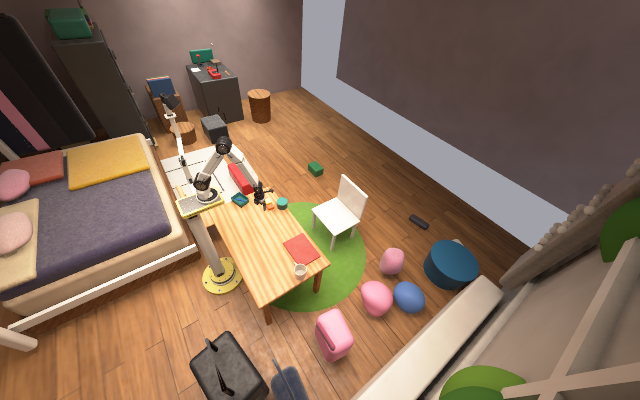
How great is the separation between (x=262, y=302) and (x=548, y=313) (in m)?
1.502

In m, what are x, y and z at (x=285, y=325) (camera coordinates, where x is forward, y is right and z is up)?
(2.030, -0.289, -1.052)

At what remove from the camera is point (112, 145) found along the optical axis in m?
2.489

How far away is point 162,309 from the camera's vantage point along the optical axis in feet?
6.688

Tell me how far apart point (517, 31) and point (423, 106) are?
5.016 feet

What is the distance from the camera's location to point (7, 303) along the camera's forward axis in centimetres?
157.8

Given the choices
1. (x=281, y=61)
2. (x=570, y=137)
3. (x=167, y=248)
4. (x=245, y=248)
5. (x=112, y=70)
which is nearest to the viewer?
(x=245, y=248)

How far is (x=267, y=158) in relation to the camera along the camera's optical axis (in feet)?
11.597

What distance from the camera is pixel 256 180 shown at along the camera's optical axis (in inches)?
58.94

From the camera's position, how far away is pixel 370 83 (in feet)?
16.725

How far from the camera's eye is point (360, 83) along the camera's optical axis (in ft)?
17.460

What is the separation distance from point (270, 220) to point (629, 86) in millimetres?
3807

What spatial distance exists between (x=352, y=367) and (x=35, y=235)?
2546mm

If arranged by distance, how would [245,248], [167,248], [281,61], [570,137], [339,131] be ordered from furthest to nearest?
[281,61] > [339,131] > [570,137] > [167,248] > [245,248]

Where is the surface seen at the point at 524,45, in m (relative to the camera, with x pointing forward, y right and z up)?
(2.959, 2.499, 1.888)

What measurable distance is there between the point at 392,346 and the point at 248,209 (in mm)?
1667

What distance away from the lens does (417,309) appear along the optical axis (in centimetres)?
209.1

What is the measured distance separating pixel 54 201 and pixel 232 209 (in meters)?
1.430

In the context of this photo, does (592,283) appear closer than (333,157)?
Yes

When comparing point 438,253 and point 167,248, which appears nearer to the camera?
point 167,248

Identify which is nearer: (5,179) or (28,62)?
(5,179)

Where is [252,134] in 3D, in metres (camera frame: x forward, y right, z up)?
(3.928, -1.095, 1.062)

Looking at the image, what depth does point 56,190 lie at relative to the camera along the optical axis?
81.89 inches
